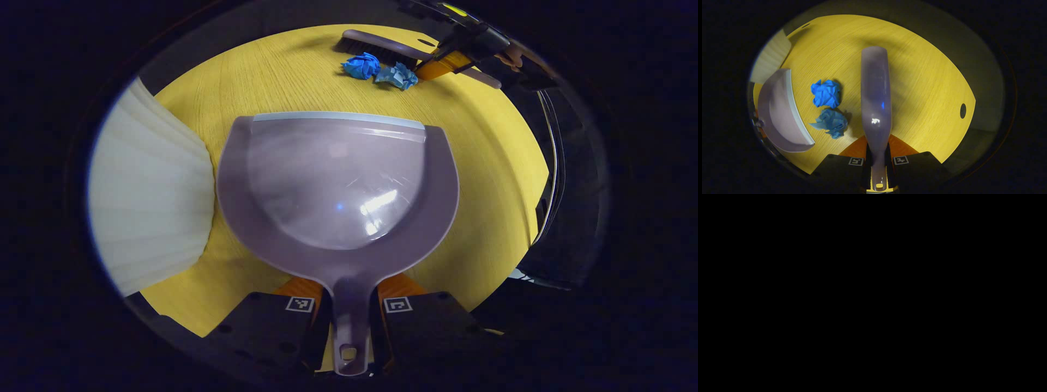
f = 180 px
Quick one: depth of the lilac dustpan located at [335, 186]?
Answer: 5.7 inches
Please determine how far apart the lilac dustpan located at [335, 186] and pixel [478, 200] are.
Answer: 6.7 inches
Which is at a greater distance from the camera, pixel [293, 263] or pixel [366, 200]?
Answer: pixel [366, 200]
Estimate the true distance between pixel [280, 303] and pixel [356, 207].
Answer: 3.9 inches
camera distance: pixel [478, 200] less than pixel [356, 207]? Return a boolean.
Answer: false
